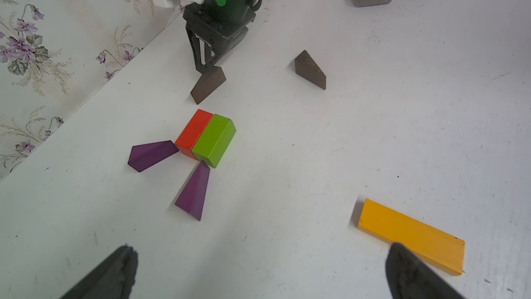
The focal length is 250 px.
<question>How far do the arm's fingertips sit from the red block located at <186, 142>?
A) 27 centimetres B) 70 centimetres C) 43 centimetres</question>
<answer>A)</answer>
<question>Project the fingertip-to-orange bar located at <439, 247> vector onto the approach axis: how long is it?
A) 21 centimetres B) 10 centimetres</question>
<answer>B)</answer>
<question>The gripper needs to line up with the orange bar located at <439, 247>; what side-to-side move does that take?
A) left 17 centimetres B) right 17 centimetres</question>
<answer>B)</answer>
